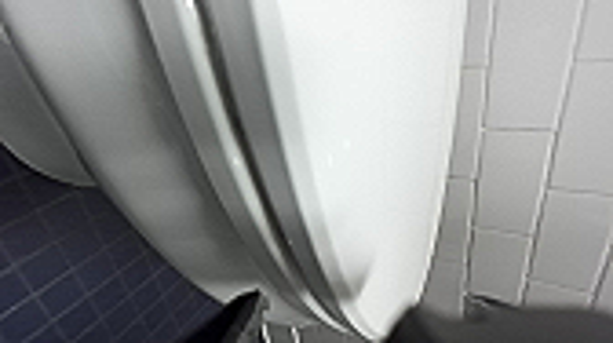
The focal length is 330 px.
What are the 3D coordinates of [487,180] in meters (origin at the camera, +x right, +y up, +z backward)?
(0.262, 0.000, -0.462)

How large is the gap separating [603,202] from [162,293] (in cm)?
69.7

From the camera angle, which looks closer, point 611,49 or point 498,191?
point 611,49

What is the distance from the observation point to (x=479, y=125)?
0.44m

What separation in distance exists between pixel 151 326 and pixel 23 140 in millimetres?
388

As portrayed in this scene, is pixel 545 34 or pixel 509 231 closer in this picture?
pixel 545 34

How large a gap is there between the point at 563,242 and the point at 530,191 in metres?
0.09

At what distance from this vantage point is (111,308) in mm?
531

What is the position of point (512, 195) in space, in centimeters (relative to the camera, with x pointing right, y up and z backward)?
(29.2, -2.0, -45.2)

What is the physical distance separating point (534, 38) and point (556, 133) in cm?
11.7

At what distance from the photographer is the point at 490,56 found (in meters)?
0.40

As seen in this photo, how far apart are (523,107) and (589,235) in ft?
0.64

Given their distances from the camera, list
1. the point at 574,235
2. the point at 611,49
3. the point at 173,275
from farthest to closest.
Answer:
the point at 173,275 > the point at 574,235 > the point at 611,49

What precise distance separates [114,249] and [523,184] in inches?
24.39

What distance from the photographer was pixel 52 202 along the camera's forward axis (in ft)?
1.47

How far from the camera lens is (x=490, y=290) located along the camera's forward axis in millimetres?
526

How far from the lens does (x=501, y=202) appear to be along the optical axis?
463mm

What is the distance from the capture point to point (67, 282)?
0.47 meters

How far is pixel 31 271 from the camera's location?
0.43 m

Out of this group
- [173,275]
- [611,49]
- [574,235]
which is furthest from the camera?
[173,275]

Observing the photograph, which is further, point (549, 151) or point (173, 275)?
point (173, 275)

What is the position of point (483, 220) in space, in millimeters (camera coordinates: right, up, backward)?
(272, -60, -488)

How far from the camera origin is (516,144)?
424 mm
